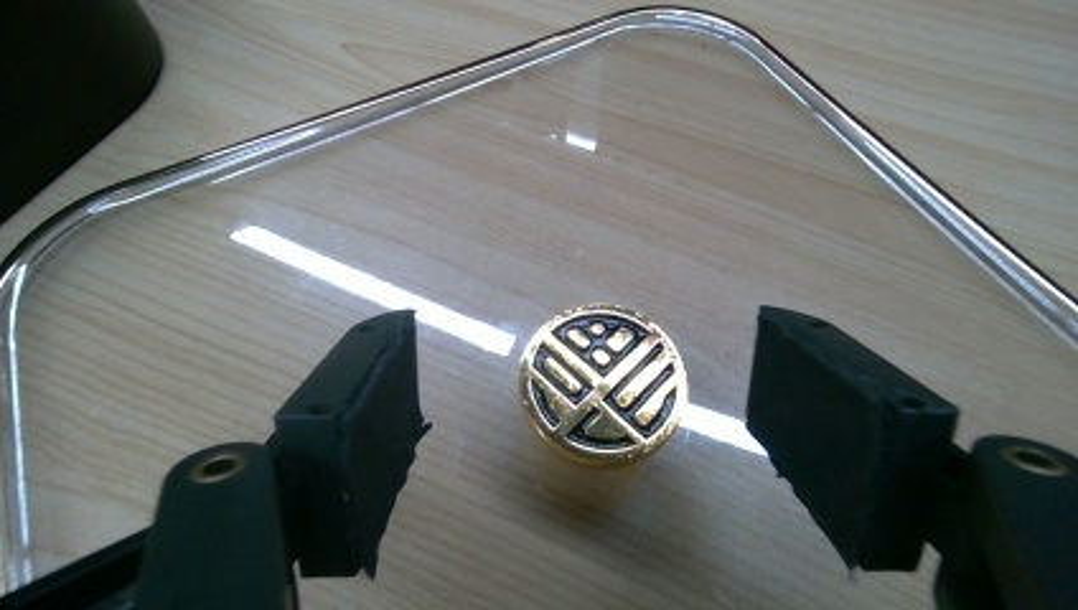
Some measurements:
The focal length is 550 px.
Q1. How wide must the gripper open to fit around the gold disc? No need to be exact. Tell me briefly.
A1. Roughly 3 centimeters.

